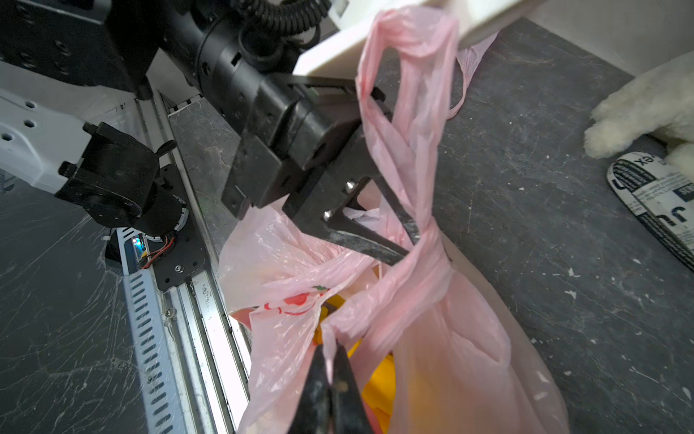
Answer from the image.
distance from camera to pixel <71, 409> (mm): 280
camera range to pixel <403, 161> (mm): 97
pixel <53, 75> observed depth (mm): 114
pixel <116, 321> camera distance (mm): 316
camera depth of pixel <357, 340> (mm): 99
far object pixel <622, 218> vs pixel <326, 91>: pixel <622, 218>
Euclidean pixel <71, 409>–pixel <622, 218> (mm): 698
